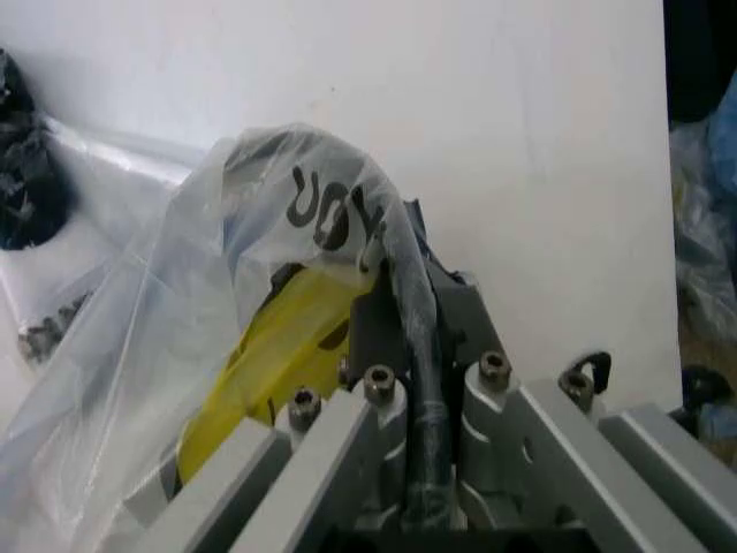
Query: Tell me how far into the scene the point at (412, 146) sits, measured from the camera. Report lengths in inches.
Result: 12.7
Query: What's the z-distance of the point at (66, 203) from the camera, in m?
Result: 0.299
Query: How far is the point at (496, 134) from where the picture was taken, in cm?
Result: 32.2
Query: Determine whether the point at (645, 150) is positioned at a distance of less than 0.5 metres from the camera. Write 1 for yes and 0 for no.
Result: 1
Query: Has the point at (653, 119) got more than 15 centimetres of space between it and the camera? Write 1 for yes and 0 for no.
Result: 1
